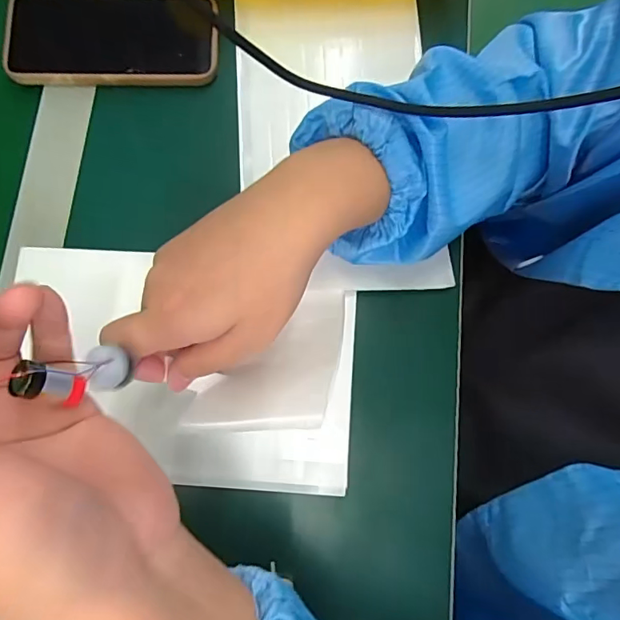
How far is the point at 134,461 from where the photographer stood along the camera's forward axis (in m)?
0.196

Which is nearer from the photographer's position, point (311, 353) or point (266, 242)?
point (266, 242)

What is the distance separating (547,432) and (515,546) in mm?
67

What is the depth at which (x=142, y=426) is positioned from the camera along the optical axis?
32.4cm

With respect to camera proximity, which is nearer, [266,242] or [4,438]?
[4,438]

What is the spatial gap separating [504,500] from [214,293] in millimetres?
217

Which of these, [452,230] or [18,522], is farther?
[452,230]

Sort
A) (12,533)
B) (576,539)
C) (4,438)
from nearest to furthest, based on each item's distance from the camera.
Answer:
(12,533) → (4,438) → (576,539)

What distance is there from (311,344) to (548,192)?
0.201 metres

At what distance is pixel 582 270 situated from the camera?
0.278 meters

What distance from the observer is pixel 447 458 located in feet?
1.172

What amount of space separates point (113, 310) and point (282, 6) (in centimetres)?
27.0

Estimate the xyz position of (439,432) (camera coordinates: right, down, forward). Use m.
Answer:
(0.095, 0.090, 0.364)

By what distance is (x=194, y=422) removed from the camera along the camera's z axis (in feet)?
0.908

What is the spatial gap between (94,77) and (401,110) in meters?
0.249

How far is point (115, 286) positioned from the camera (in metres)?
0.333

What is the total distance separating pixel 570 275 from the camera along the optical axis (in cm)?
28.9

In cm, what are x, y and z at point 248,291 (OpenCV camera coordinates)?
(-3.2, -1.0, 24.7)

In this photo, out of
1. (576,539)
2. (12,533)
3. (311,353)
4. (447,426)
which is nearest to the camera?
(12,533)

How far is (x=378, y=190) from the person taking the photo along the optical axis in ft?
0.881

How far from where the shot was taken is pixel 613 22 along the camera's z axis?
0.928ft

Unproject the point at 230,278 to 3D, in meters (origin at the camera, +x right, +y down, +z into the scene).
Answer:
(-0.041, -0.016, 0.245)

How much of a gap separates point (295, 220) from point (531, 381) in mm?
191
